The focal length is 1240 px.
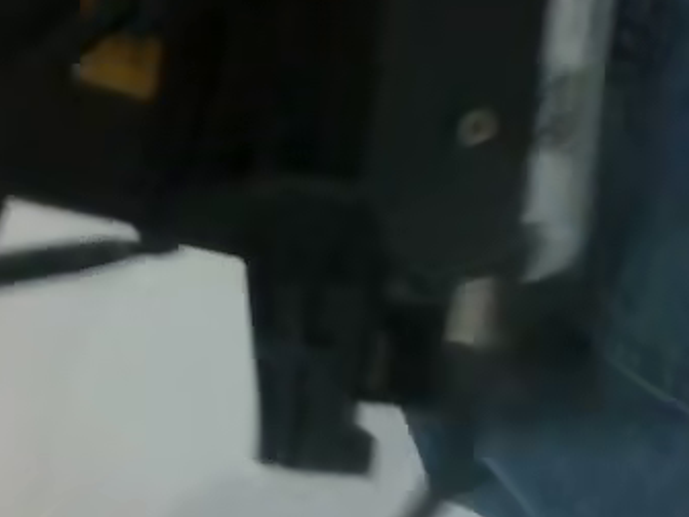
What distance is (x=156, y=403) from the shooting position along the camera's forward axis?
526 mm

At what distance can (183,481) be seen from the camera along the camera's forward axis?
0.51m

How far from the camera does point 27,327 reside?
632 mm

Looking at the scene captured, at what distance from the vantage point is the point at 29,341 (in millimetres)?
628

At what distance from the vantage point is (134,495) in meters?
0.54

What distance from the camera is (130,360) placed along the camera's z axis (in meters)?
0.55

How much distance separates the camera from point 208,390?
0.50m
